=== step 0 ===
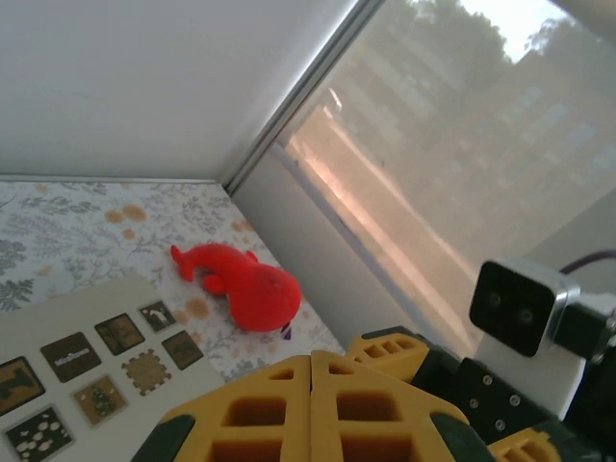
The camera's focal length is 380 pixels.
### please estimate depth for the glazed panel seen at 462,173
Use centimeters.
74.3 centimeters.

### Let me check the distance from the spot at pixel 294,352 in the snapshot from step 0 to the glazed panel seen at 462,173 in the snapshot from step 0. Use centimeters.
47.0 centimeters.

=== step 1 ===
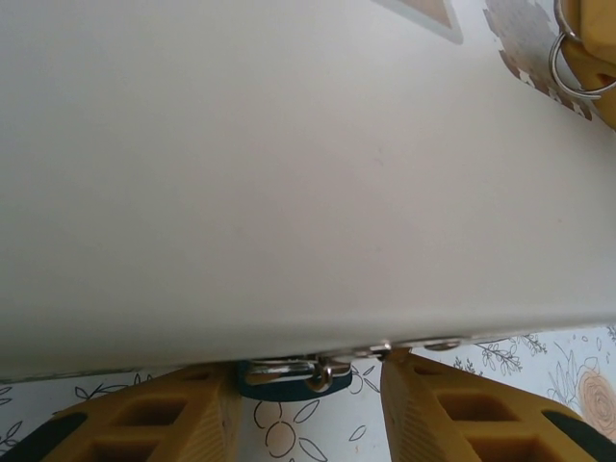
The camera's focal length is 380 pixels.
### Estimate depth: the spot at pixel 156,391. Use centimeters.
7.2 centimeters.

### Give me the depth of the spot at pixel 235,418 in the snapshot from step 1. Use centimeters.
8.8 centimeters.

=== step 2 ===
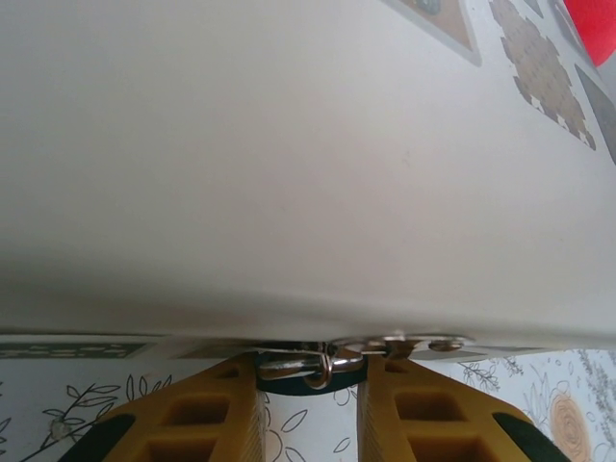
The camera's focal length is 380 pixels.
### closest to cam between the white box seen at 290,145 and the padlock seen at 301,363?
The white box.

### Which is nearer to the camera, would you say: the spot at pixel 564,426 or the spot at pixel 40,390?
The spot at pixel 40,390.

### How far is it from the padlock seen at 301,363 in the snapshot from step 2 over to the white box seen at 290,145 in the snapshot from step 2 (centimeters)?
4.6 centimeters.

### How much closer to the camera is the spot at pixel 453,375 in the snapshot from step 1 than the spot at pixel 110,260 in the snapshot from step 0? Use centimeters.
47.2 centimeters.

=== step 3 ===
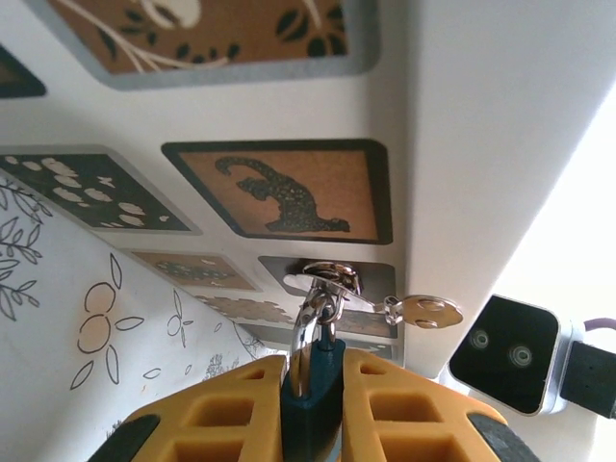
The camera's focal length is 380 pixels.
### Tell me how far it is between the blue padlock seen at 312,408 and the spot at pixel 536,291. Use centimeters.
72.9 centimeters.

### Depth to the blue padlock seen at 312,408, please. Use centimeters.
7.2 centimeters.

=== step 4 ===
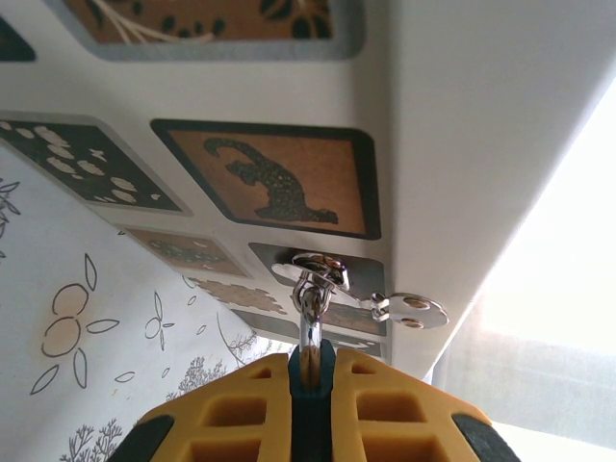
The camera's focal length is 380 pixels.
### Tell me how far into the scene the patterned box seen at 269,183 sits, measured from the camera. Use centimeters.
6.0 centimeters.

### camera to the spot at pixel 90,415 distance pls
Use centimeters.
9.5 centimeters.

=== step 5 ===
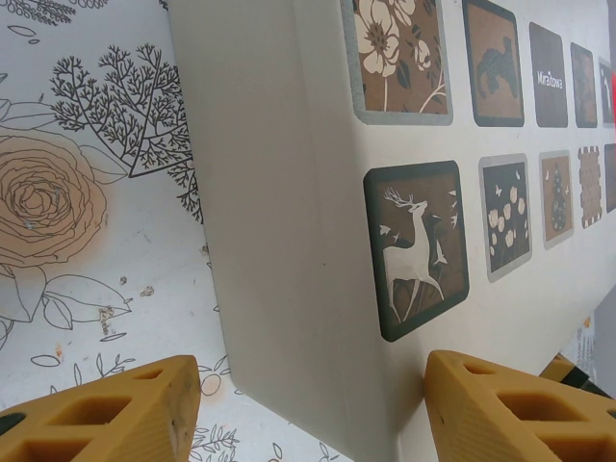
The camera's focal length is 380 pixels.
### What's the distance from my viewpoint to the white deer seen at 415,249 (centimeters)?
8.8 centimeters.

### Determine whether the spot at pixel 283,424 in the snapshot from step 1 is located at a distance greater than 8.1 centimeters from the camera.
Yes.

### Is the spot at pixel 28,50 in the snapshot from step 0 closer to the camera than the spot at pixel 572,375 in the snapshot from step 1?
No.

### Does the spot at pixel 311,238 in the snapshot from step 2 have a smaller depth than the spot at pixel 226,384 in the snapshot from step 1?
Yes.

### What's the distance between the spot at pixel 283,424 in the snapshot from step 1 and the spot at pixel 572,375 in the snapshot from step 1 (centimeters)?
17.0 centimeters.

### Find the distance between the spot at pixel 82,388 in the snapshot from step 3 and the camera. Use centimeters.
8.5 centimeters.

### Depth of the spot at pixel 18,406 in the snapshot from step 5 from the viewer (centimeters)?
6.8 centimeters.

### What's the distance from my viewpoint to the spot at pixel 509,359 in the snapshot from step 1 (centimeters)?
17.4 centimeters.

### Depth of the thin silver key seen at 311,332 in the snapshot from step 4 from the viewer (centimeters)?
8.2 centimeters.

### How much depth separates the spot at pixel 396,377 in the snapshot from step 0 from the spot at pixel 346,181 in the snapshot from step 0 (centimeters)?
66.3 centimeters.

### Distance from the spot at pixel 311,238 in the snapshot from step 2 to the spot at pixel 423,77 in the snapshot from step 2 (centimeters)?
3.6 centimeters.

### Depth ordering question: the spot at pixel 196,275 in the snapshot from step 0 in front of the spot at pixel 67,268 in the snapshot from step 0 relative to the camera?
No.

